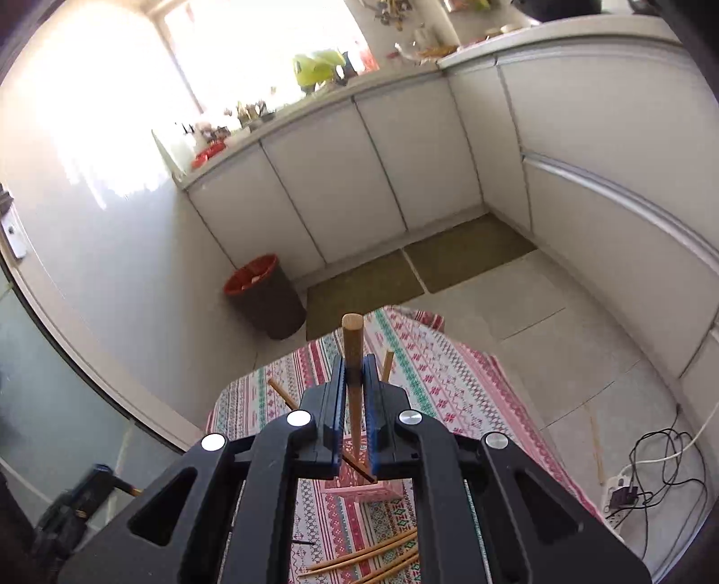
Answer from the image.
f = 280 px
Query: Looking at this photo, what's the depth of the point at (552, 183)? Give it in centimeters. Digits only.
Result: 61.9
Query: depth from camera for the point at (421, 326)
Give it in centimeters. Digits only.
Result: 55.1
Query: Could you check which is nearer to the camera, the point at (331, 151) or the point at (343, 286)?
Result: point at (331, 151)
